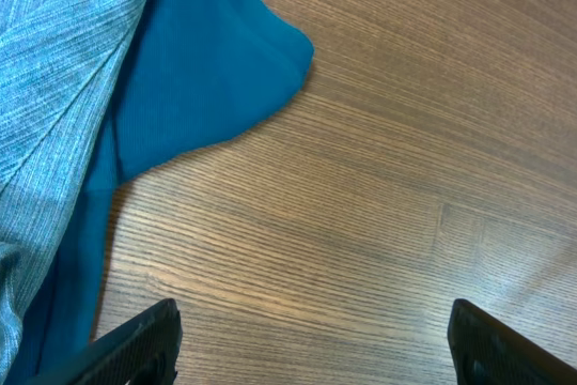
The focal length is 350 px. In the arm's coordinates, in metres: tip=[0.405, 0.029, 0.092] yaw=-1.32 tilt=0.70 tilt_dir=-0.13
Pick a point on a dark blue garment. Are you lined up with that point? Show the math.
Dark blue garment: at (214, 71)
Going straight down, the gripper lands at: (260, 285)
Error right in the image ≈ -0.032 m
Error up in the image ≈ 0.118 m
Image right, in the arm's axes = (cos(yaw), sin(yaw)) = (cos(-1.32), sin(-1.32)) = (0.248, -0.969)
Image up, in the arm's axes = (-sin(yaw), cos(yaw)) = (0.969, 0.248)
Move = error right × image right + error up × image up = -0.032 × (0.248, -0.969) + 0.118 × (0.969, 0.248) = (0.106, 0.060) m
Target = tip + move = (0.405, 0.029) + (0.106, 0.060) = (0.511, 0.089) m
Distance to move = √(0.106² + 0.060²) = 0.122 m
Lined up (within 0.02 m)? 0.122 ≥ 0.02, so no
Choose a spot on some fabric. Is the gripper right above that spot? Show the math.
Fabric: at (52, 43)
Going straight down, the gripper lands at: (260, 285)
Error right in the image ≈ -0.098 m
Error up in the image ≈ 0.105 m
Image right, in the arm's axes = (cos(yaw), sin(yaw)) = (cos(-1.32), sin(-1.32)) = (0.248, -0.969)
Image up, in the arm's axes = (-sin(yaw), cos(yaw)) = (0.969, 0.248)
Move = error right × image right + error up × image up = -0.098 × (0.248, -0.969) + 0.105 × (0.969, 0.248) = (0.077, 0.121) m
Target = tip + move = (0.405, 0.029) + (0.077, 0.121) = (0.482, 0.150) m
Distance to move = √(0.077² + 0.121²) = 0.143 m
Lined up (within 0.02 m)? 0.143 ≥ 0.02, so no
